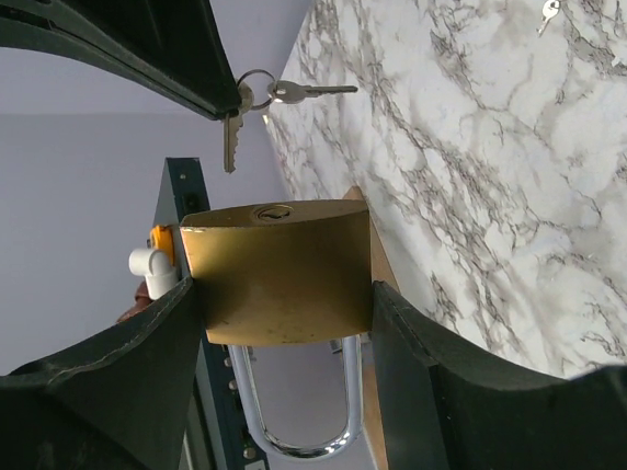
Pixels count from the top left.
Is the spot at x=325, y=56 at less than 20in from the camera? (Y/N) N
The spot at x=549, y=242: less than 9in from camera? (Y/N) N
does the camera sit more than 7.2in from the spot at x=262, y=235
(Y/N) N
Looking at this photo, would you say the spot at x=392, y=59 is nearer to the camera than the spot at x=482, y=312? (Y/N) N
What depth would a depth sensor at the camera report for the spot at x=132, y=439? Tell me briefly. About 3in from the camera.
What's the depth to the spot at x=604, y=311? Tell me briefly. Approximately 15in.
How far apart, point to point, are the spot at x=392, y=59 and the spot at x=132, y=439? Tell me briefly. I get 24in.
